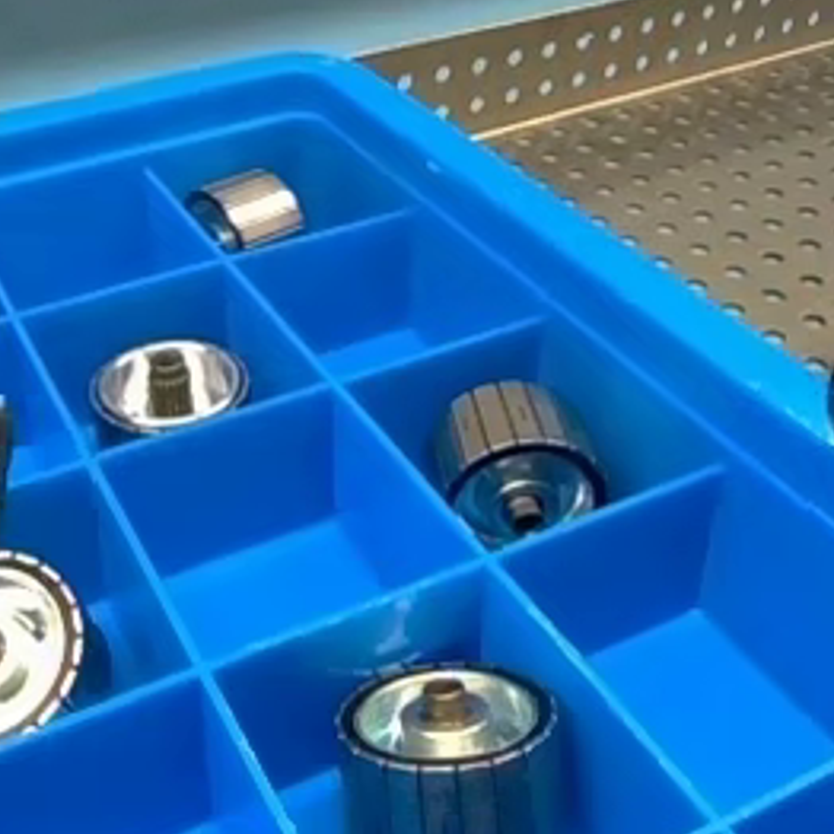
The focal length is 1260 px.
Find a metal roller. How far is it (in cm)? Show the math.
Position in the image: (450, 749)
Edge pixels: (345, 787), (561, 775)
Apparent size = √((561 − 345)² + (787 − 775)²) = 216 px
Physical size ≈ 3.2 cm
Distance = focal length × physical size ÷ apparent size = 1260 × 3.2 ÷ 216 = 18.7 cm
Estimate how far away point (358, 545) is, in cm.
25.5
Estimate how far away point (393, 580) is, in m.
0.242
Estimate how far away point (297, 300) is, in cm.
30.6
